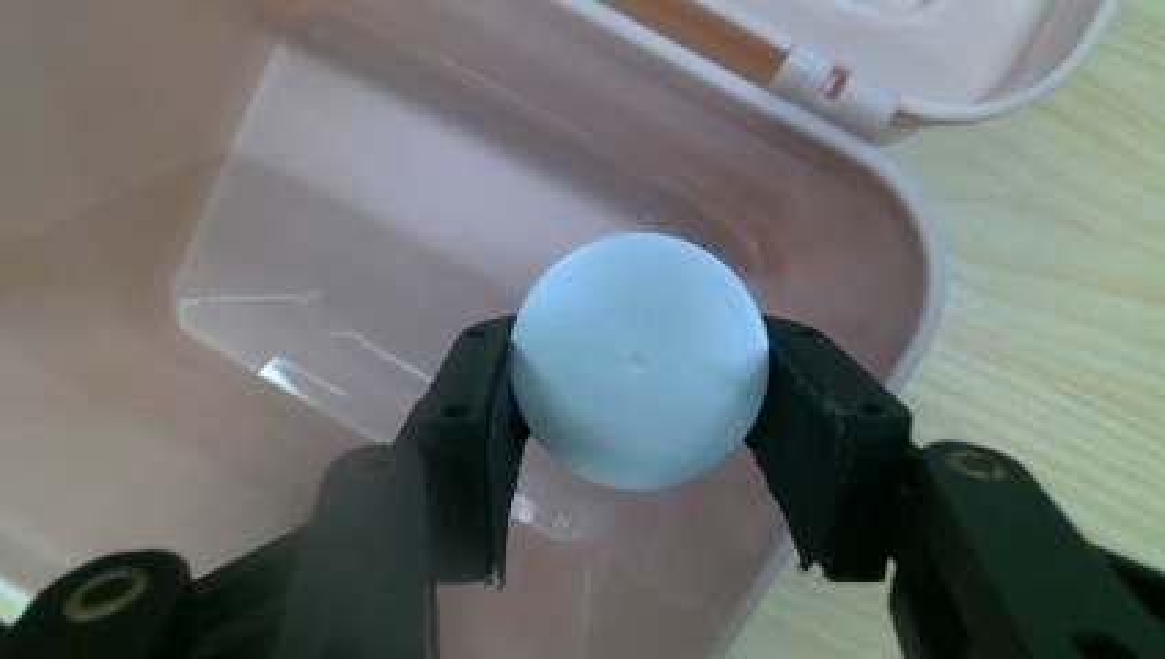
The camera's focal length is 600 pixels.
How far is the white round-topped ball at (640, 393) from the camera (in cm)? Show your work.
Actual size ≈ 3.6 cm
Endpoints: (640, 234), (640, 490)
Apparent size = 490 − 234 = 256 px
Distance from the camera = focal length × actual size / apparent size = 600 × 3.6 / 256 = 8.4 cm
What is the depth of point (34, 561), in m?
0.13
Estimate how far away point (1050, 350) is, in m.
0.23
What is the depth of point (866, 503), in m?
0.07
